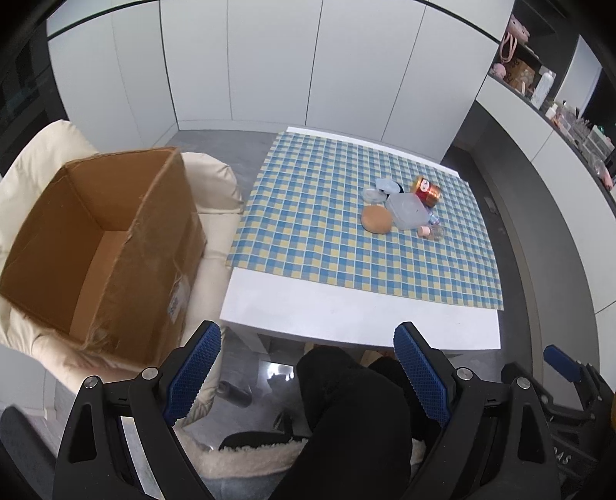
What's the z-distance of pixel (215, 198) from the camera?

45.7 cm

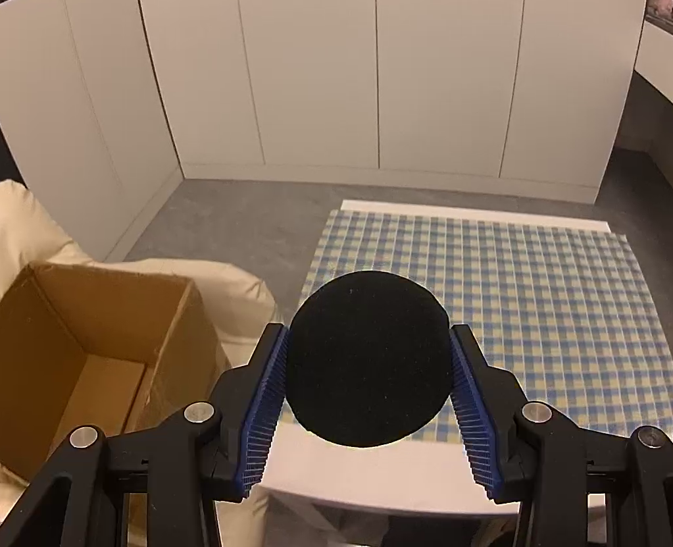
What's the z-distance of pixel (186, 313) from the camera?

40.7 cm

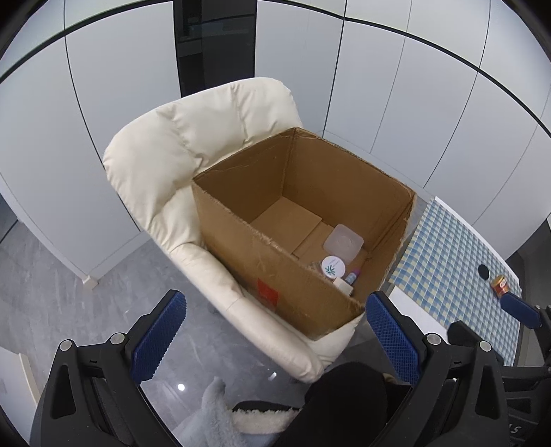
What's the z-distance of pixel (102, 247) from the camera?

76.0 cm

